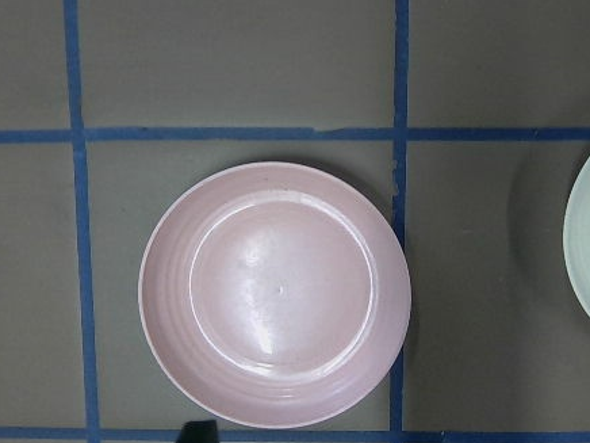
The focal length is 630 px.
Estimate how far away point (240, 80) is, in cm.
47.1
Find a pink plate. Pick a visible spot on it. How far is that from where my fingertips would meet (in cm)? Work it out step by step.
Where the fingertips would meet: pixel (406, 431), depth ≈ 16.0 cm
Pink plate: pixel (275, 291), depth ≈ 49.2 cm
Forward = object depth - fingertip depth = 49.2 - 16.0 = 33.2 cm
Right of the fingertips ≈ -7.7 cm
Down from the fingertips ≈ 1.0 cm
Distance = √(forward² + right² + down²) = √(33.2² + (-7.7)² + 1.0²) = 34.1 cm
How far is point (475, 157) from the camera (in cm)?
47.6
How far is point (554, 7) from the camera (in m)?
0.460
